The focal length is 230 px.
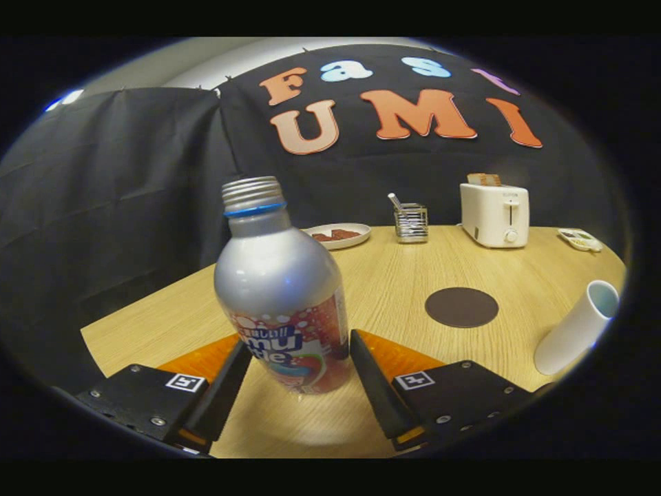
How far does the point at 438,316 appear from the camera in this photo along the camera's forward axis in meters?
0.221

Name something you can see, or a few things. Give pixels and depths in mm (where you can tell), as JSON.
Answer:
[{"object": "cup", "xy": [578, 327]}, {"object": "coaster", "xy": [460, 307], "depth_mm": 226}, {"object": "bench", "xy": [399, 288]}, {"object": "bottle", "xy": [284, 296], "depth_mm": 89}]

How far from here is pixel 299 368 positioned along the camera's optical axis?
109 mm

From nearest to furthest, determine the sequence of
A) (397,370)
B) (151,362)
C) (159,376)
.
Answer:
(159,376) → (397,370) → (151,362)

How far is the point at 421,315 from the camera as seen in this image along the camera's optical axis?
0.232m

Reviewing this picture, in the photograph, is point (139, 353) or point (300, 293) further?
point (139, 353)

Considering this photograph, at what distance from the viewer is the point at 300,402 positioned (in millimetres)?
130

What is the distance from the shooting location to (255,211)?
91 mm

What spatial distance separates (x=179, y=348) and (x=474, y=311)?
35.9cm

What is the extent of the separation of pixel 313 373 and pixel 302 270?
0.077 m

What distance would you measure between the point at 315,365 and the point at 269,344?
0.034 m

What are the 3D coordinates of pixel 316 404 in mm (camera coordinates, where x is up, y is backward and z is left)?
(-131, -128, 4)

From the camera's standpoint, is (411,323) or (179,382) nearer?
(179,382)

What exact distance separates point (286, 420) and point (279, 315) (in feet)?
0.356

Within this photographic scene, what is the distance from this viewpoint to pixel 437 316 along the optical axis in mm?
221

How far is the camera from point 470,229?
0.469 meters

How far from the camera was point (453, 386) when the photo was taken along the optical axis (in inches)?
2.42

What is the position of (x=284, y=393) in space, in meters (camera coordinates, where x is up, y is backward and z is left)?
(-0.131, -0.140, 0.031)
